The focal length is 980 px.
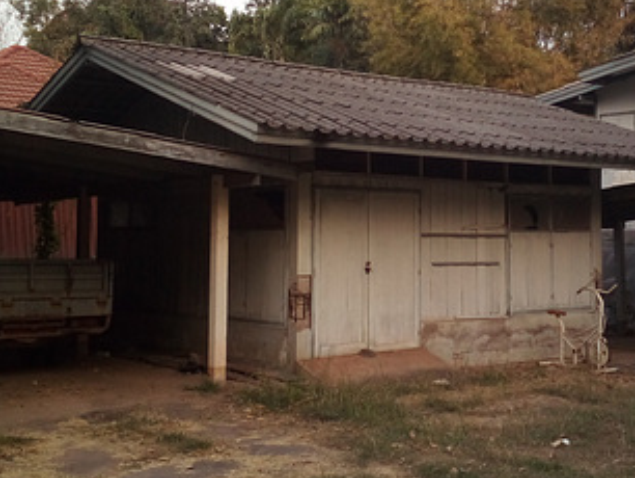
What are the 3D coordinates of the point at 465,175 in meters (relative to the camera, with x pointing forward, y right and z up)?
(12.23, 1.88, 0.80)

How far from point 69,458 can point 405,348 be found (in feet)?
15.5

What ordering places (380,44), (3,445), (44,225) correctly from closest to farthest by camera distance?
(3,445)
(44,225)
(380,44)

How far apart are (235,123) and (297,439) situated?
3071 millimetres

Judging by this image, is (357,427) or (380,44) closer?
(357,427)

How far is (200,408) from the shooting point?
9.98m

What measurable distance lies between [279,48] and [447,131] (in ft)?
59.6

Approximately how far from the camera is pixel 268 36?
1136 inches

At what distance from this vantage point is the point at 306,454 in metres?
7.97

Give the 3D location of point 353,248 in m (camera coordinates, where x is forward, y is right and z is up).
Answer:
(11.23, 0.43, -0.10)

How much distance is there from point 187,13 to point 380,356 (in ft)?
75.3

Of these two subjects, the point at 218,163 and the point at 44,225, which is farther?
the point at 44,225

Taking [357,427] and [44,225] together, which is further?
[44,225]

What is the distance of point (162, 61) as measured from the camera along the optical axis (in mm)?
11859

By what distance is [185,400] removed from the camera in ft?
34.1

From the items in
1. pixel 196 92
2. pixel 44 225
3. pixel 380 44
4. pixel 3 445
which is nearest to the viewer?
pixel 3 445

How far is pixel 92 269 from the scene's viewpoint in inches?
486

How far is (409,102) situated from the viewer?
13.1 m

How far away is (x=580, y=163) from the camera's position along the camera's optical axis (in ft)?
39.4

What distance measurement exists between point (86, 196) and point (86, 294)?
2.21 metres

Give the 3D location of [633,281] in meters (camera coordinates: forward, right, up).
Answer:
(18.11, 6.01, -0.81)

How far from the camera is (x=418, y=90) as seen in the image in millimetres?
14556

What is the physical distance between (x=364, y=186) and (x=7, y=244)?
12.8 meters
